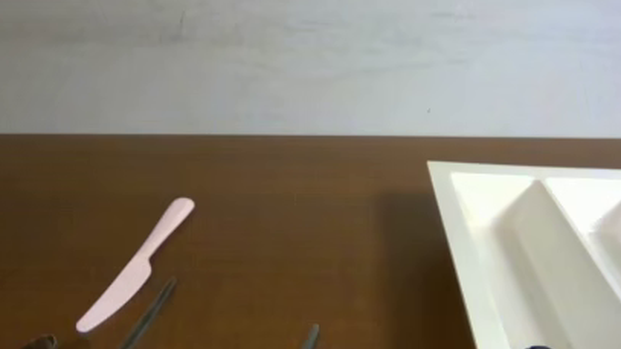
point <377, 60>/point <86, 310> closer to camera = Point <86, 310>
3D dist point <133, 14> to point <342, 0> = 23.3 cm
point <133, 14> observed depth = 55.5 cm
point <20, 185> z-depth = 50.3 cm
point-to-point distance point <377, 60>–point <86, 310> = 40.9 cm
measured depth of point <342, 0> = 55.4 cm
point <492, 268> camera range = 39.3 cm
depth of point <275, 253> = 40.5 cm
